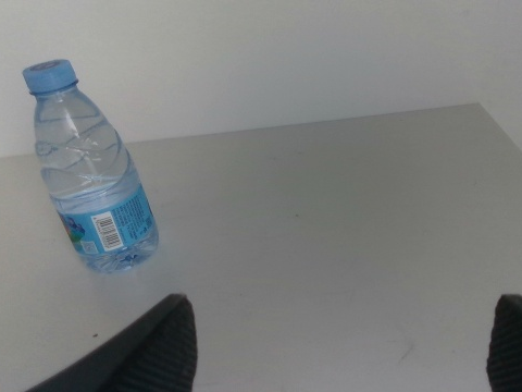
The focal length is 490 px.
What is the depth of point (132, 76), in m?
0.588
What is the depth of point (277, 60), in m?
0.583
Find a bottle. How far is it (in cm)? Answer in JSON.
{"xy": [90, 175], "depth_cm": 35.9}
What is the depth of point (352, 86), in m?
0.605
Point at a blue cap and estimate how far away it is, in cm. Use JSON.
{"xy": [49, 76], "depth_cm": 33.2}
